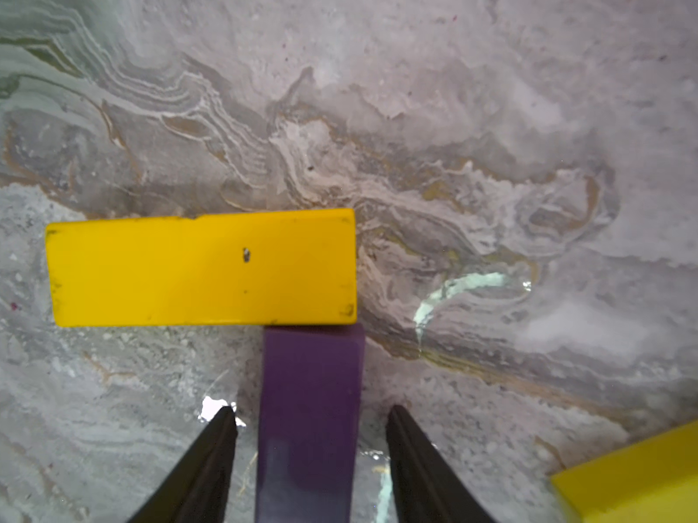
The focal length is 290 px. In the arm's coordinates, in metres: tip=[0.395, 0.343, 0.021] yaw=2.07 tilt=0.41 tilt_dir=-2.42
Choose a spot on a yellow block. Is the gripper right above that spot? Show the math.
Yellow block: pixel (254, 267)
Where the gripper would land: (310, 424)
Gap right in the picture ≈ -0.014 m
Gap up in the picture ≈ 0.049 m
Picture right, in the arm's axes = (cos(yaw), sin(yaw)) = (cos(2.07), sin(2.07)) = (-0.479, 0.878)
Picture up, in the arm's axes = (-sin(yaw), cos(yaw)) = (-0.878, -0.479)
Move = gap right · picture right + gap up · picture up = -0.014 · (-0.479, 0.878) + 0.049 · (-0.878, -0.479) = (-0.036, -0.036) m
New position = tip + move = (0.395, 0.343) + (-0.036, -0.036) = (0.359, 0.307) m
Distance to move = √((-0.036)² + (-0.036)²) = 0.051 m
Lined up (within 0.02 m)? 0.051 ≥ 0.02, so no
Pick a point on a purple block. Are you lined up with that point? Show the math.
Purple block: pixel (312, 356)
Where the gripper would land: (310, 424)
Gap right in the picture ≈ 0.001 m
Gap up in the picture ≈ 0.025 m
Picture right, in the arm's axes = (cos(yaw), sin(yaw)) = (cos(2.07), sin(2.07)) = (-0.479, 0.878)
Picture up, in the arm's axes = (-sin(yaw), cos(yaw)) = (-0.878, -0.479)
Move = gap right · picture right + gap up · picture up = 0.001 · (-0.479, 0.878) + 0.025 · (-0.878, -0.479) = (-0.022, -0.011) m
New position = tip + move = (0.395, 0.343) + (-0.022, -0.011) = (0.373, 0.332) m
Distance to move = √((-0.022)² + (-0.011)²) = 0.025 m
Lined up (within 0.02 m)? 0.025 ≥ 0.02, so no
